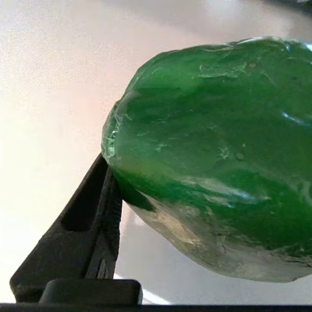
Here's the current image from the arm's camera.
the spot at (x=23, y=59) distance from lens: 268 mm
nearer to lens (the spot at (x=109, y=77) / the spot at (x=284, y=29)): the spot at (x=109, y=77)
the spot at (x=281, y=29) depth: 303 mm
the spot at (x=109, y=77) ↔ the spot at (x=45, y=49) distance: 70 mm
true distance the spot at (x=23, y=59) to the spot at (x=26, y=38): 27 mm
